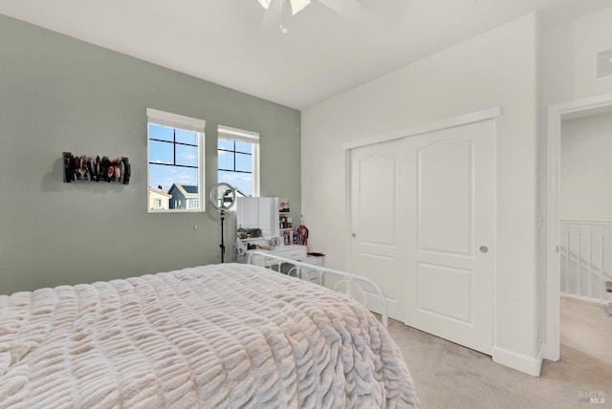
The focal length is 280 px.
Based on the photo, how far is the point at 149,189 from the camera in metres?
2.75

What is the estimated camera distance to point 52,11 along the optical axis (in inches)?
79.4

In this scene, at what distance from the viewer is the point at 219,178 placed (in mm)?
3225

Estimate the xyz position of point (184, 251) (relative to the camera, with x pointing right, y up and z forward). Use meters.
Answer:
(-1.29, -0.50, 2.91)

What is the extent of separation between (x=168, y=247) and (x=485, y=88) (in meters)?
3.26

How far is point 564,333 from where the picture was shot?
2.62 m

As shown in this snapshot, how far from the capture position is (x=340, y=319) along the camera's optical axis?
1244 millimetres

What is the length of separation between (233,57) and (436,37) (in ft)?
5.96

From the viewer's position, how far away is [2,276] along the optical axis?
2037mm

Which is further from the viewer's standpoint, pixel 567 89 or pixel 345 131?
pixel 345 131

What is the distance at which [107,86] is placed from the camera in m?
2.47

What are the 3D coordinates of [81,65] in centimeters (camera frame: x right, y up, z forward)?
(-191, 118, 235)

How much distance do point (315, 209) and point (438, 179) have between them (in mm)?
1711

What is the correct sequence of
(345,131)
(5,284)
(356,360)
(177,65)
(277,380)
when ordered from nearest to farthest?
(277,380), (356,360), (5,284), (177,65), (345,131)

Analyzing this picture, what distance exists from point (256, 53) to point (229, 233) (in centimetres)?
195

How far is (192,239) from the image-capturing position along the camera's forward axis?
298cm

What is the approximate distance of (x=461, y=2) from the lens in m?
1.92

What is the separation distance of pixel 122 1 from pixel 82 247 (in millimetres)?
1934

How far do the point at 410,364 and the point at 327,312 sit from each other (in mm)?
1400

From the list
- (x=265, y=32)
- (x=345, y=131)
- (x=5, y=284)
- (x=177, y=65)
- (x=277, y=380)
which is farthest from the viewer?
(x=345, y=131)

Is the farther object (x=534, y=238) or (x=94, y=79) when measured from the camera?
(x=94, y=79)

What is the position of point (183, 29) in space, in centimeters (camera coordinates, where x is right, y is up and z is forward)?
(-98, 140, 221)
